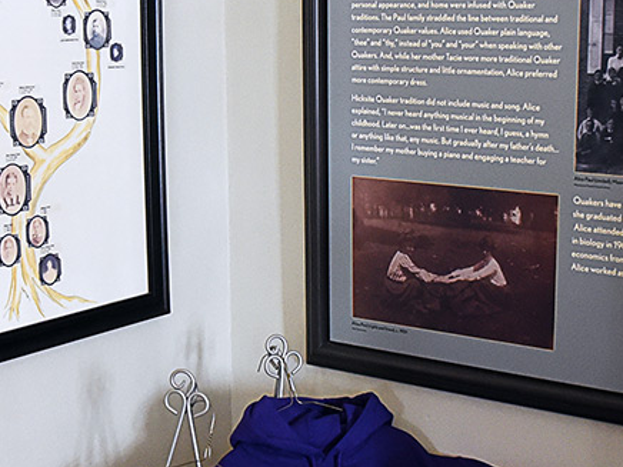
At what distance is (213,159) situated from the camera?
84.4 inches

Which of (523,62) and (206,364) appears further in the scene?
(206,364)

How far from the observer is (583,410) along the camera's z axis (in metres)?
1.78

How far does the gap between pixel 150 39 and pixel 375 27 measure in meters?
0.35

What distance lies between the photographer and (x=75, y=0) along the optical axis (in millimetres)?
1851

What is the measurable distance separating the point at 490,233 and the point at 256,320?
0.52 metres

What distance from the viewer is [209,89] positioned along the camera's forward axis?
6.95ft

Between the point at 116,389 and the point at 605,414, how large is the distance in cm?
77

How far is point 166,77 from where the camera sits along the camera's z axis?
2.04 metres

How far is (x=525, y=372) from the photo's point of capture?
185 cm

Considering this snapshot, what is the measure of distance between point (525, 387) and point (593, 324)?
0.15m

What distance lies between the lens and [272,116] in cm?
210

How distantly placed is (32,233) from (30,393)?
0.24m

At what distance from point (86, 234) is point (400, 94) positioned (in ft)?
1.71

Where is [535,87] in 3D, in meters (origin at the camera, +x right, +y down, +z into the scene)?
(0.32, -0.21, 1.77)

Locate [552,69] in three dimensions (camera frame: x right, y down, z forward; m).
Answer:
(0.34, -0.23, 1.75)

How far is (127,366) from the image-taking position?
203 cm

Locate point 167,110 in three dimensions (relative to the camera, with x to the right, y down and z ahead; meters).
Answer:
(-0.23, -0.20, 2.05)

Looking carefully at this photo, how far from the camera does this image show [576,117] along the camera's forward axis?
5.70 feet
